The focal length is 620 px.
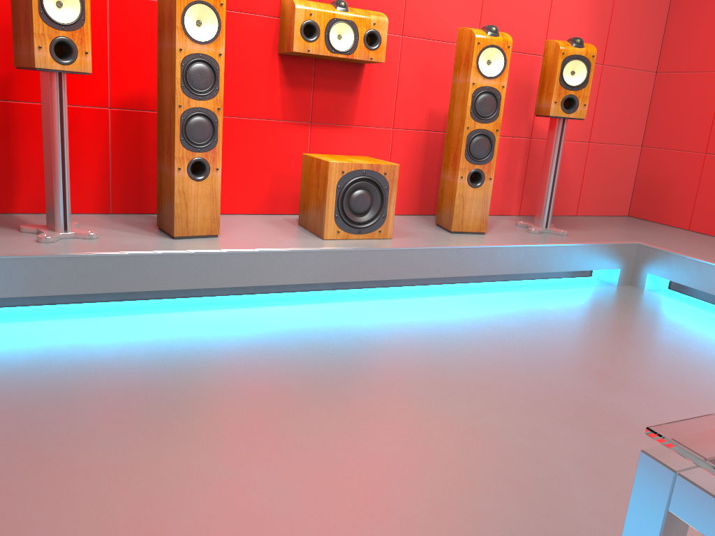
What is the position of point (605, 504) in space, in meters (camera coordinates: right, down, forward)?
(0.59, 0.56, 1.46)

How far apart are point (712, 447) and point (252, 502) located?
1.17 m

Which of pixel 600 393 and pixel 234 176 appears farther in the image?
pixel 234 176

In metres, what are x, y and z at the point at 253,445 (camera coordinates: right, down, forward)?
(-0.27, 0.45, 1.58)

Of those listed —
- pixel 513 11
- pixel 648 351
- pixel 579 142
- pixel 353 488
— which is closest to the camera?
pixel 353 488

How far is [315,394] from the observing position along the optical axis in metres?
1.88

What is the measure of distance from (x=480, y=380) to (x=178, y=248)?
1272mm

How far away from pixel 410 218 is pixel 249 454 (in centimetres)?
228

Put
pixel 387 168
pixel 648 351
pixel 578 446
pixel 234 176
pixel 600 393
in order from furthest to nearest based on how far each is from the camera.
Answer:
pixel 234 176 → pixel 387 168 → pixel 648 351 → pixel 600 393 → pixel 578 446

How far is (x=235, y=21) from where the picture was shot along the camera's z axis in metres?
3.02

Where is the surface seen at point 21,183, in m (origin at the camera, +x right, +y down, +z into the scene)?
(-1.53, -0.38, 2.81)

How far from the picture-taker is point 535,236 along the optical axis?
11.1 feet

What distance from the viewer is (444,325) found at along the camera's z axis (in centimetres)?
260

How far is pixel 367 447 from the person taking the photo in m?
1.62

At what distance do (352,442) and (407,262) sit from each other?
134 cm

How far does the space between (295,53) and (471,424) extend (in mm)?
2059

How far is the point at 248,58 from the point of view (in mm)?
3090

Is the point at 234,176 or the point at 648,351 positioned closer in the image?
the point at 648,351

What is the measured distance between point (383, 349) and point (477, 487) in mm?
854

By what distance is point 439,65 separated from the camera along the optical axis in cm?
354

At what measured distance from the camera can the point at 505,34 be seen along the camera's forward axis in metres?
3.10

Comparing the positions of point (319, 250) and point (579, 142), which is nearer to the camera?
point (319, 250)

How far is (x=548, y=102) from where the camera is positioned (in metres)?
3.35
